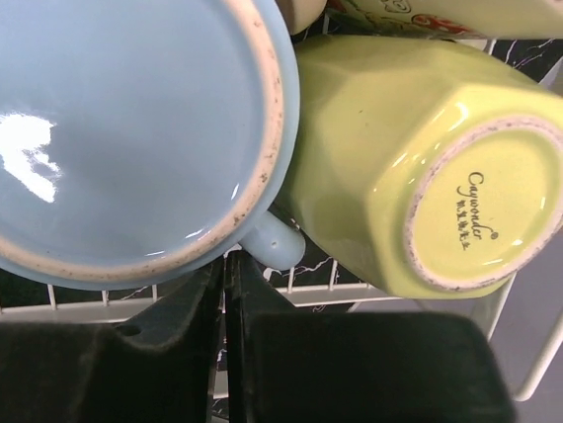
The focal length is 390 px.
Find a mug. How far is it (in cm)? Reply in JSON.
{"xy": [423, 180], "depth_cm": 8.9}
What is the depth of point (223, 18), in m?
0.10
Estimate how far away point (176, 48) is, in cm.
10.0
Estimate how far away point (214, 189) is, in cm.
11.2
